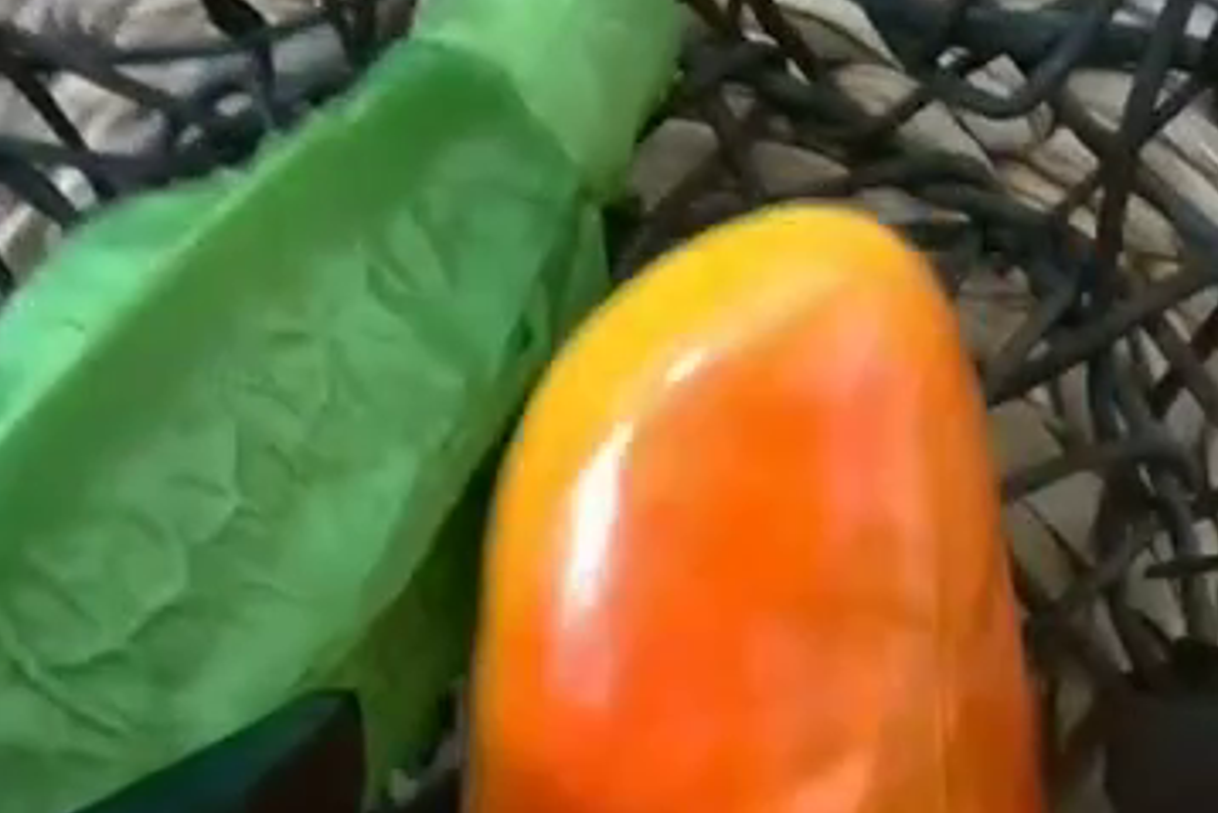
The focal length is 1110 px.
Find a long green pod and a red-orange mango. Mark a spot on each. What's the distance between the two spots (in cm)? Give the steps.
Long green pod: pixel (158, 508), depth: about 10.3 cm
Red-orange mango: pixel (774, 675), depth: about 9.9 cm
Gap in the image plane: about 5.9 cm
Depth gap = 10.3 - 9.9 = 0.4 cm
Distance = sqrt(gap in the image plane^2 + depth gap^2) = sqrt(5.9^2 + 0.4^2) = 5.9 cm
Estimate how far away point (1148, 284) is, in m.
0.15
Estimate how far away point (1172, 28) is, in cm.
14.8
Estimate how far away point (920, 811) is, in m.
0.10
